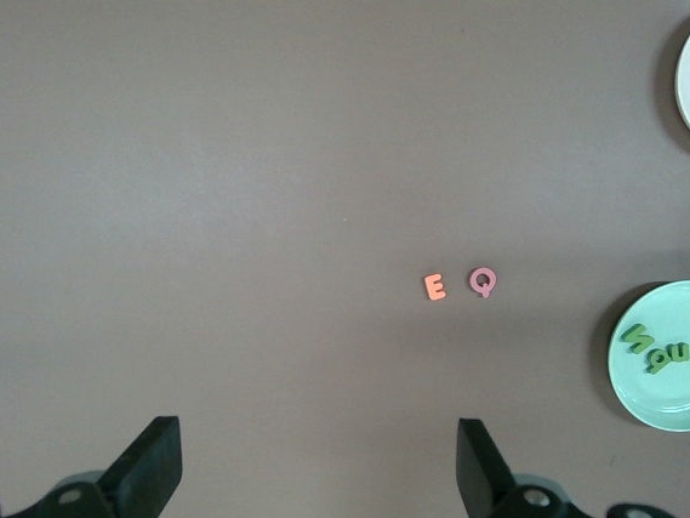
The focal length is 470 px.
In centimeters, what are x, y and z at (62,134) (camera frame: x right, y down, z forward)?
(-35.9, -15.9, 59.8)

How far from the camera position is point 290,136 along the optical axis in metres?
0.599

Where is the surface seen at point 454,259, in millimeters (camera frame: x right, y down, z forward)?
(142, 0, 611)

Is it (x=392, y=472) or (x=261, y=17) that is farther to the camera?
(x=392, y=472)

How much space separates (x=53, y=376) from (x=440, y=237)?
1.788ft

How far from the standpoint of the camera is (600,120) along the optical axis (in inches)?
23.55

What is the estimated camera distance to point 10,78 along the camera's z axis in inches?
23.34

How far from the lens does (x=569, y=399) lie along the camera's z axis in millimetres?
626

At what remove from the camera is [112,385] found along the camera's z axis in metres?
0.623

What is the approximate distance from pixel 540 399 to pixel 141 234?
571 mm

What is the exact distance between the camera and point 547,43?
0.591 meters

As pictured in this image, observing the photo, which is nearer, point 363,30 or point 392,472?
point 363,30

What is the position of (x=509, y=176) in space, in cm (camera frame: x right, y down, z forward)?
(21.2, -10.6, 60.3)

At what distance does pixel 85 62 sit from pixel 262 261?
0.333 m

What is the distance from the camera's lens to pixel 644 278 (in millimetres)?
613

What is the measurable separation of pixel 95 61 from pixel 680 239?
78.7cm

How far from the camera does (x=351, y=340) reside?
0.619 metres

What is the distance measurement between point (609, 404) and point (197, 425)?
558mm

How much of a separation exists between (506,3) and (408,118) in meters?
0.188

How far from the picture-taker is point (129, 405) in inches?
24.63
